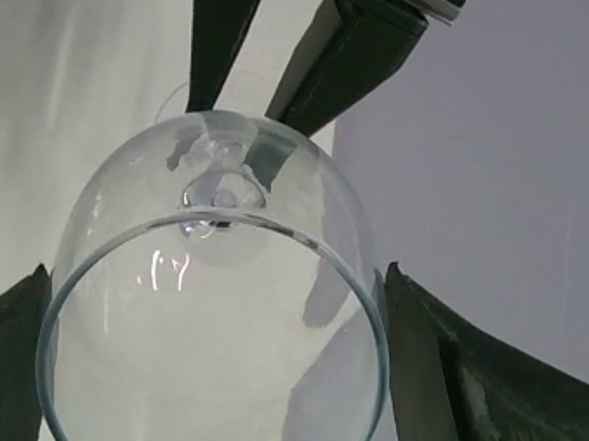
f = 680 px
What's the range from the camera to the point at [54, 141]? Answer in a sentence.
Seen from the camera, the point at [54, 141] lies at a depth of 33.9 cm.
How far is the point at [487, 96] away from the point at [54, 141]? Answer in a sentence.
The straight-line distance between the point at [487, 96] and the point at [54, 141] is 50.6 cm.
Need depth of the point at [450, 169] from the camera. Answer in a sentence.
In this image, the depth of the point at [450, 169] is roughly 70.8 cm.
How far does the point at [487, 96] lie from the point of view of this shot? Answer in a sentence.
From where the picture was taken, the point at [487, 96] is about 72.0 cm away.
Which is the more distant of the point at [16, 73] and the point at [555, 6]? Answer in a sentence.
Seen from the camera, of the point at [16, 73] and the point at [555, 6] the further one is the point at [555, 6].
The point at [358, 54] and the point at [164, 169]: which is further from the camera? Answer in a sentence.
In terms of distance to the camera, between the point at [358, 54] and the point at [164, 169] the larger belongs to the point at [358, 54].
